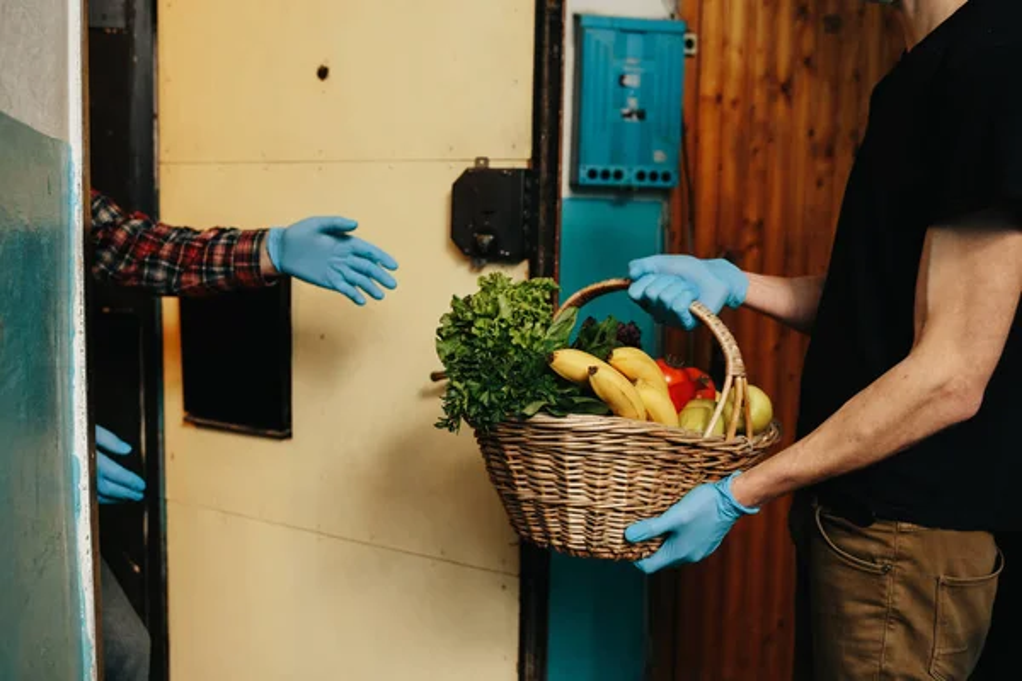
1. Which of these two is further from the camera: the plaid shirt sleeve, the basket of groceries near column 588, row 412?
the plaid shirt sleeve
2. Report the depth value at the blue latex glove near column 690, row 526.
170 centimeters
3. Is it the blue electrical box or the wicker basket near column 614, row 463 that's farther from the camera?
the blue electrical box
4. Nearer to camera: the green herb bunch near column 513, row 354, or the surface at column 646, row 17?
the green herb bunch near column 513, row 354
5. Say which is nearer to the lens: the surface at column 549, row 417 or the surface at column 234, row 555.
the surface at column 549, row 417
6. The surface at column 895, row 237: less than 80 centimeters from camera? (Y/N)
N
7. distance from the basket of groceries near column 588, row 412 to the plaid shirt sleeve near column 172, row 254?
92 centimeters
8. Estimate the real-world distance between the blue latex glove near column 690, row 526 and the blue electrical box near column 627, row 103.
79 centimeters
